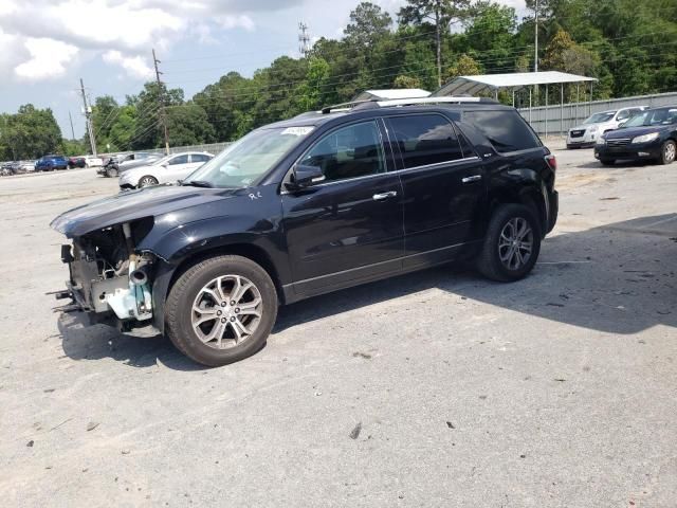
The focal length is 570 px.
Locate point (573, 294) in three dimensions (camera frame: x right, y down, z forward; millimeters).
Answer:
(2241, 388, 5434)

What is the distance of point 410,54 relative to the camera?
235ft

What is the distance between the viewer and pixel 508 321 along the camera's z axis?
192 inches

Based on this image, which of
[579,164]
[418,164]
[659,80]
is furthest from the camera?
[659,80]

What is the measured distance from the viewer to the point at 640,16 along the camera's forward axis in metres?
66.1

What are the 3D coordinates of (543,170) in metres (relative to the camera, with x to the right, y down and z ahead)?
(2.22, -0.90, 6.20)

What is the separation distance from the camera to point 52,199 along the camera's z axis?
21844mm

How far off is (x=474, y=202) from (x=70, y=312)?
398 centimetres

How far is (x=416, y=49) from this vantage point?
71562 mm

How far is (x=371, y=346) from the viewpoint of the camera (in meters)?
4.54

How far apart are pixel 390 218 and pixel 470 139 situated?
52.1 inches

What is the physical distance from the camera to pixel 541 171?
618cm

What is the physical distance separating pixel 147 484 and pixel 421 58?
73.5 m

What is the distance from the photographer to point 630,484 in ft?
8.92

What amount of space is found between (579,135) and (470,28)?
5581 cm

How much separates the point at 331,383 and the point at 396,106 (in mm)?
2784

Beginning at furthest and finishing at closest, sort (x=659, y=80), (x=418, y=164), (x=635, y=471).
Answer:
(x=659, y=80)
(x=418, y=164)
(x=635, y=471)

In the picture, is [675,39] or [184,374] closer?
[184,374]

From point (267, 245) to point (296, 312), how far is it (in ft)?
4.08

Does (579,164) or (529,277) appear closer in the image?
(529,277)

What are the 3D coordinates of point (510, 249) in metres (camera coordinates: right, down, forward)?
(1.79, -0.05, 5.94)

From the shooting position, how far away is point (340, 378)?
4.02 meters

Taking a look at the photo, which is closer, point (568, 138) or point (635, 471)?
point (635, 471)
